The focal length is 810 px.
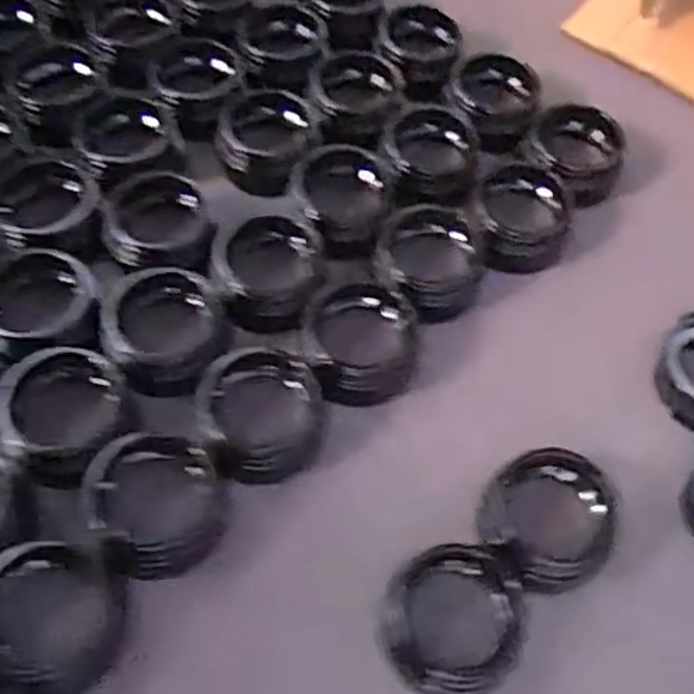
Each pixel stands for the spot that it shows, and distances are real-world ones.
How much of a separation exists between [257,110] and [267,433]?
0.25 m

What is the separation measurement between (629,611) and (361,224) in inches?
10.58

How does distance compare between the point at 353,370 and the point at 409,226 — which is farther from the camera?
the point at 409,226

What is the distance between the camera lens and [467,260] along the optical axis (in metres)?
0.49

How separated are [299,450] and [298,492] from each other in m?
0.02

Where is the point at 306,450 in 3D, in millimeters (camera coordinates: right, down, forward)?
(-21, 55, 429)

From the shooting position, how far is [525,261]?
1.651 ft

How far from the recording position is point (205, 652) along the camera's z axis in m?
0.39

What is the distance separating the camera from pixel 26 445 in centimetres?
40.0

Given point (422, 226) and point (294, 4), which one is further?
point (294, 4)

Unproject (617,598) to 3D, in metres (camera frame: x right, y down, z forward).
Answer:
(0.134, 0.124, 0.397)

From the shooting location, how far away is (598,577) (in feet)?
1.31

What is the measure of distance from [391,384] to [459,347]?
0.05 metres

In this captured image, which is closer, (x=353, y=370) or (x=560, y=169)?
(x=353, y=370)

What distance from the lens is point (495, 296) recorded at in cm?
49.2

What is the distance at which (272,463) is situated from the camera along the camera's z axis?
422mm

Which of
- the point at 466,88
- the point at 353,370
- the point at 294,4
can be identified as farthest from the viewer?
the point at 294,4

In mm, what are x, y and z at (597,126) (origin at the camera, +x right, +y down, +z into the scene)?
(168, -148, 538)

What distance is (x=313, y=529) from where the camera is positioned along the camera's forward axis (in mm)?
415

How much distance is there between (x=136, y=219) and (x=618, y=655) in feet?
1.20

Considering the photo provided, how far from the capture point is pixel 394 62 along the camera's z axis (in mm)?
583

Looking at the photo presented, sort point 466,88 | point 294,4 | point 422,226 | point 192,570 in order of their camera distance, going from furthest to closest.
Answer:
point 294,4, point 466,88, point 422,226, point 192,570

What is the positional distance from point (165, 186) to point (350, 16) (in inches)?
8.91
